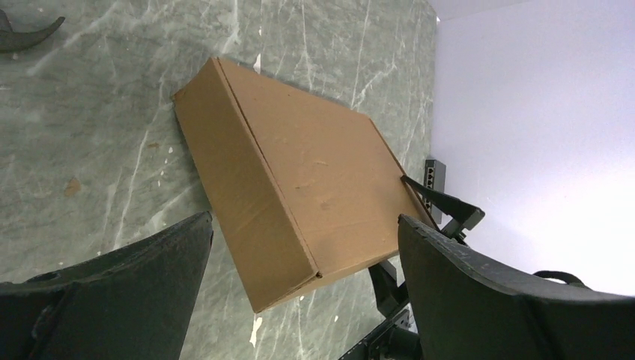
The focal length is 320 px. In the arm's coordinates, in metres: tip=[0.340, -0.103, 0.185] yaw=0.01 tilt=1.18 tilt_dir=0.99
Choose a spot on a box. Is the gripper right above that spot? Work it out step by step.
Box: at (299, 165)
Going straight down, the gripper lands at: (132, 202)
Offset right in the picture ≈ 0.076 m
Offset up in the picture ≈ 0.030 m
Picture right, in the arm's axes = (cos(yaw), sin(yaw)) = (cos(0.01), sin(0.01)) = (1.000, 0.010)
Picture up, in the arm's axes = (-sin(yaw), cos(yaw)) = (-0.010, 1.000)
Move = offset right × picture right + offset up × picture up = 0.076 × (1.000, 0.010) + 0.030 × (-0.010, 1.000) = (0.076, 0.031) m
Target = tip + move = (0.340, -0.103) + (0.076, 0.031) = (0.416, -0.072) m
Distance to move = √(0.076² + 0.031²) = 0.082 m
Lined up (within 0.02 m)? 0.082 ≥ 0.02, so no
